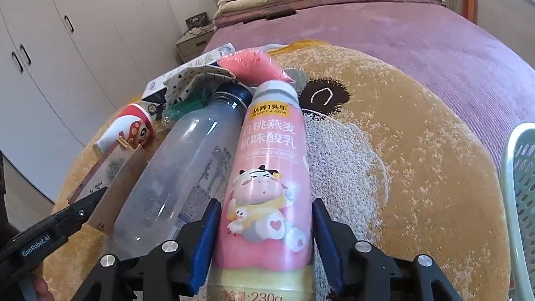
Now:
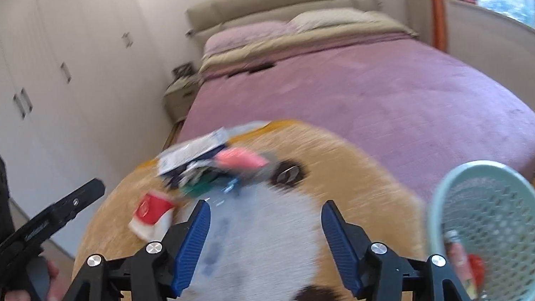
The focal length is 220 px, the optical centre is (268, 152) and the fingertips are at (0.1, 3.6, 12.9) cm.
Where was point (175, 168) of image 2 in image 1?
[164, 88]
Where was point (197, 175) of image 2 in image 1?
[190, 84]
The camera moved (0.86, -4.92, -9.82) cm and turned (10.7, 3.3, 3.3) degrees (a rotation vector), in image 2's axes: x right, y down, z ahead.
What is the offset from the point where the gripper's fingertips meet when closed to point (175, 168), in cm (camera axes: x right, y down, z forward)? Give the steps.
In image 1: (164, 88)
Lens distortion: too large to triangulate
Depth ≈ 33.3 cm
Right of the camera ≈ -15.1 cm
Down from the camera ≈ 2.6 cm
Offset = (right, down, depth) − fingertips = (-15.1, 2.6, 33.3) − (0.1, 3.6, 12.9) = (-15.2, -1.0, 20.4) cm
Between the fingers? no
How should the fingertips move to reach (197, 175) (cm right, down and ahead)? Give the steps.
In image 1: (190, 84)
Lens distortion: too large to triangulate
Depth ≈ 27.6 cm
Right of the camera ≈ -9.2 cm
Down from the camera ≈ 3.0 cm
Offset = (right, down, depth) − fingertips = (-9.2, 3.0, 27.6) − (0.1, 3.6, 12.9) = (-9.3, -0.6, 14.7) cm
Between the fingers? no
